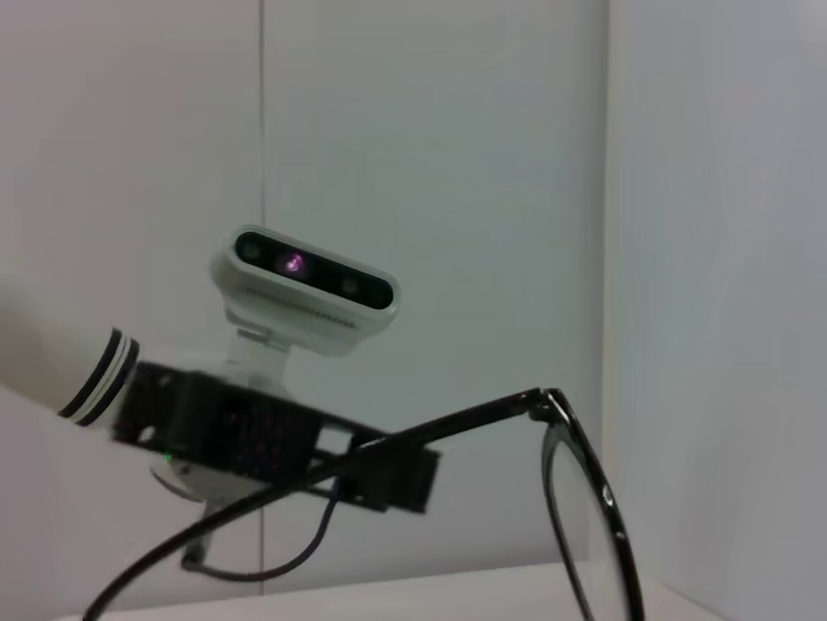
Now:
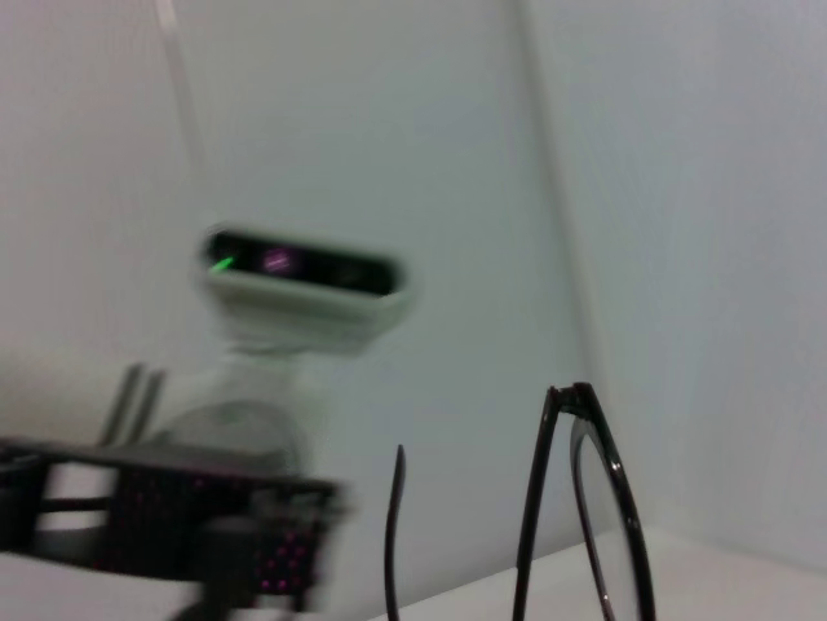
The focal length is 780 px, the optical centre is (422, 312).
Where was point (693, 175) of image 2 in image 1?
[739, 239]
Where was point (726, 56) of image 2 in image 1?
[802, 134]
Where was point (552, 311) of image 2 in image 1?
[564, 333]
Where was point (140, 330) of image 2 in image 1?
[167, 256]
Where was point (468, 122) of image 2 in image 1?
[530, 131]
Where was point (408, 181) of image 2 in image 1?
[459, 175]
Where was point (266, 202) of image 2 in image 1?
[318, 161]
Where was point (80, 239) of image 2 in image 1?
[130, 154]
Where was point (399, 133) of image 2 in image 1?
[462, 126]
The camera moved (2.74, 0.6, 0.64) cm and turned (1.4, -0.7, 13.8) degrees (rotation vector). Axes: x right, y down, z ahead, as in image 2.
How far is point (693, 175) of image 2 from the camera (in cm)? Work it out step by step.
Match in image 1: (739, 239)
Lens distortion: small
Corrected for the turn = (739, 239) rotated by (-1.4, 0.7, -13.8) degrees = (725, 183)
Parallax in x = 725 - 693 = 32 px
Pixels from centre = 725 - 422 = 303 px
Depth = (focal length * move right - pixels from centre * move ahead) / parallax = (780 * 2.74 - 303 * 0.64) / 32 = (2137.2 - 193.92) / 32 = 1943.28 / 32 = 60.7 cm
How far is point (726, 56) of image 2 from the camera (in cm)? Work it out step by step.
Match in image 1: (802, 134)
Lens distortion: small
Corrected for the turn = (802, 134) rotated by (-1.4, 0.7, -13.8) degrees = (760, 66)
Parallax in x = 760 - 726 = 34 px
Pixels from centre = 760 - 422 = 338 px
Depth = (focal length * move right - pixels from centre * move ahead) / parallax = (780 * 2.74 - 338 * 0.64) / 34 = (2137.2 - 216.32) / 34 = 1920.88 / 34 = 56.5 cm
